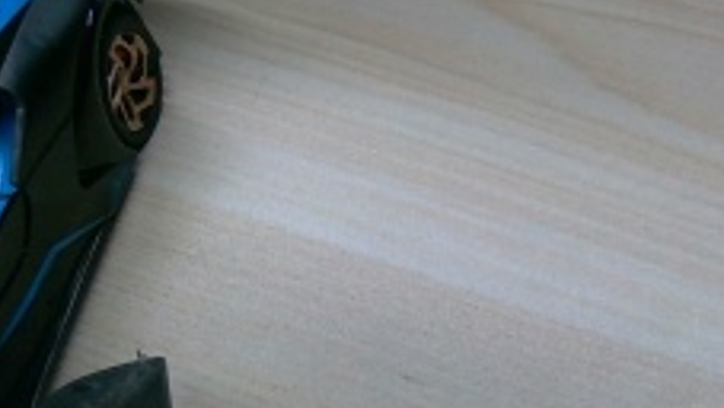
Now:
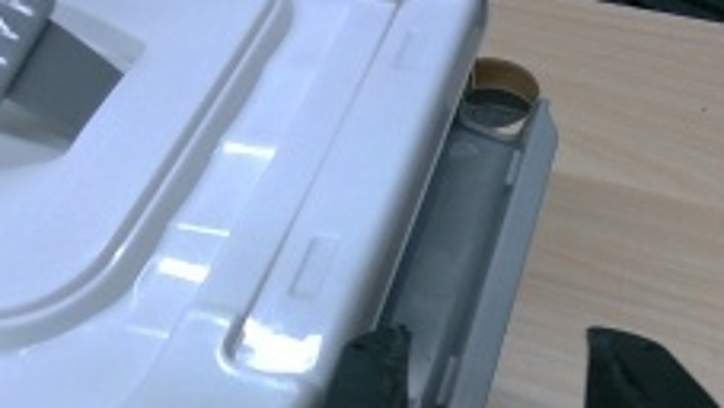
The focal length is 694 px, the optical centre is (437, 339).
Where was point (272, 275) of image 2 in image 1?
out of view
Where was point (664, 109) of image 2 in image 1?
out of view
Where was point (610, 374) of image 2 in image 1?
on the gripper
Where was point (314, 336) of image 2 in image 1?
out of view
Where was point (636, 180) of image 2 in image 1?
out of view
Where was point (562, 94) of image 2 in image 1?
out of view
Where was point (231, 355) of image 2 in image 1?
out of view
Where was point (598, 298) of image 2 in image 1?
out of view
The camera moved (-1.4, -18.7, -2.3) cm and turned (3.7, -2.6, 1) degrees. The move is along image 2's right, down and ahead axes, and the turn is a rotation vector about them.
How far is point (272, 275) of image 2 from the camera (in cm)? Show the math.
Match in image 1: out of view, so can't triangulate
Estimated depth ~ 10.9 cm
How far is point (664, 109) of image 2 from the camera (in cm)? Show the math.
Match in image 1: out of view, so can't triangulate
Estimated depth ~ 30.8 cm
